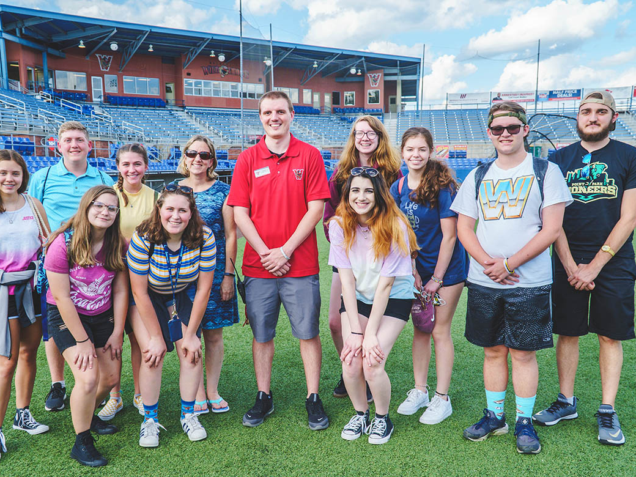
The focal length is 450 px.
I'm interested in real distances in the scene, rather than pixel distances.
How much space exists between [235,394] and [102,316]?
4.03 ft

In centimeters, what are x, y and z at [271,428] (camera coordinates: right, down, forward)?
(-30, 124, 291)

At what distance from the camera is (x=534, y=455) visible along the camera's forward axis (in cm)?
259

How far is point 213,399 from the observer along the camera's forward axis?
124 inches

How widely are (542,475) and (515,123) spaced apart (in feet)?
6.25

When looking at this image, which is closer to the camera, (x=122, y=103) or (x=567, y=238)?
(x=567, y=238)

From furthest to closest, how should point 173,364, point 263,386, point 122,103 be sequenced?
point 122,103 → point 173,364 → point 263,386

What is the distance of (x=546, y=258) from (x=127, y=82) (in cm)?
3272

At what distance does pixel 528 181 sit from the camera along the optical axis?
8.41 feet

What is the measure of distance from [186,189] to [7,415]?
79.4 inches

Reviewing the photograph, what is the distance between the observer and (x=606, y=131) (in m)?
2.78

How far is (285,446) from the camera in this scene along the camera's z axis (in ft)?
8.89

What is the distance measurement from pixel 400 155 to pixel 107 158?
1812 cm

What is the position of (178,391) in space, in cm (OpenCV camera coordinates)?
(-109, 119, 347)

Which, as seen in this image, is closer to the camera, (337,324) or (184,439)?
(184,439)

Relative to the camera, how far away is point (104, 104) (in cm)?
2864

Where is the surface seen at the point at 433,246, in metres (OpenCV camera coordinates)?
(0.78, 0.06, 3.05)

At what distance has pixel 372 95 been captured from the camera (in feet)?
129

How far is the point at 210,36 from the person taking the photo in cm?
2909

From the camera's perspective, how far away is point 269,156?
303 centimetres

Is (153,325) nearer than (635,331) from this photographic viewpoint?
Yes

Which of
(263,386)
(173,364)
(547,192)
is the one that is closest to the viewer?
(547,192)

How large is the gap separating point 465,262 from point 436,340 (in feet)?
2.02
